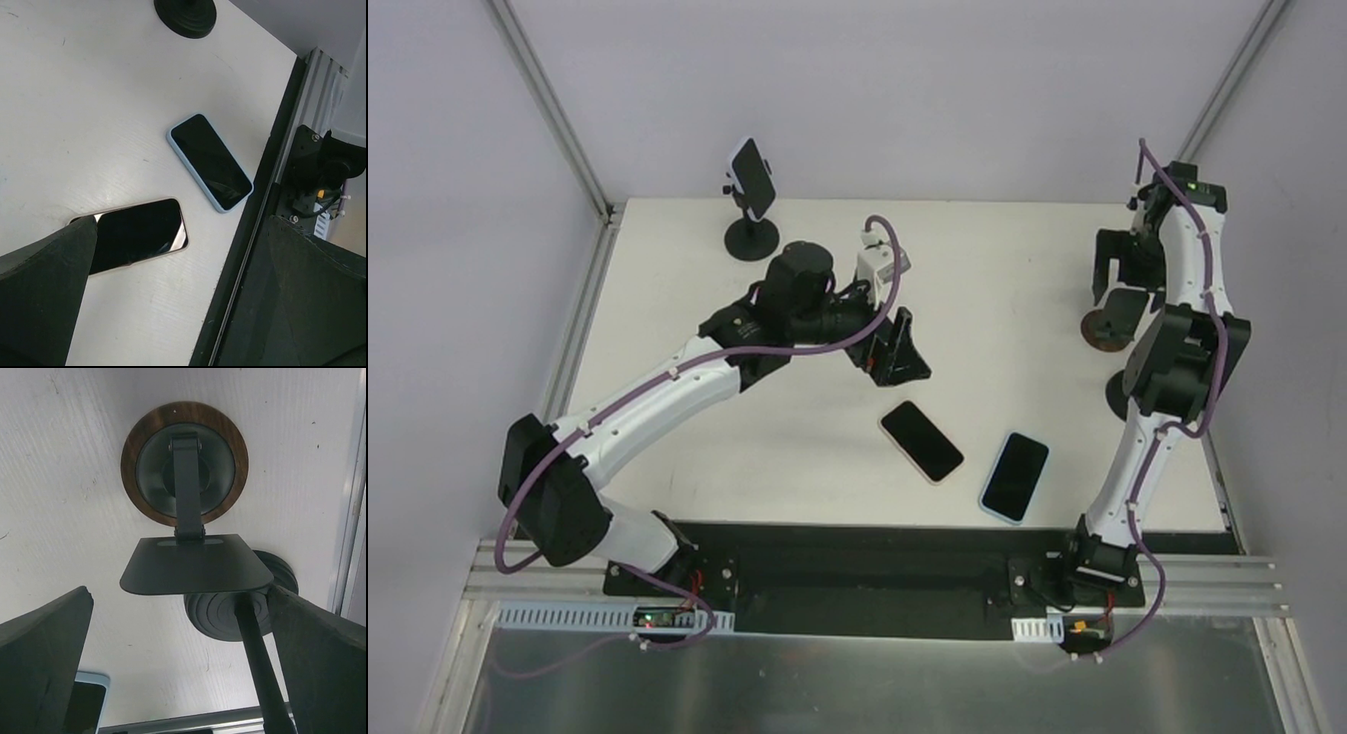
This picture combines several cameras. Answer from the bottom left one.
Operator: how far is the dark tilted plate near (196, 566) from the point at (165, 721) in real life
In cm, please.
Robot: 40.1 cm.
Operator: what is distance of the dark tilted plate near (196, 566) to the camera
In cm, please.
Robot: 14.6 cm.
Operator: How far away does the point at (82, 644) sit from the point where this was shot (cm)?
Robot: 13.6 cm.
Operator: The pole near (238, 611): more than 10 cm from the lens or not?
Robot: Yes.
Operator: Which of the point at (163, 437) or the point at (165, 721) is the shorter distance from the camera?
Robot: The point at (163, 437).
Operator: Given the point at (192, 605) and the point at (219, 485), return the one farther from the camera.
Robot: The point at (192, 605).
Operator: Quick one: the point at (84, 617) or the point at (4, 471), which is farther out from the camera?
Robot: The point at (4, 471).
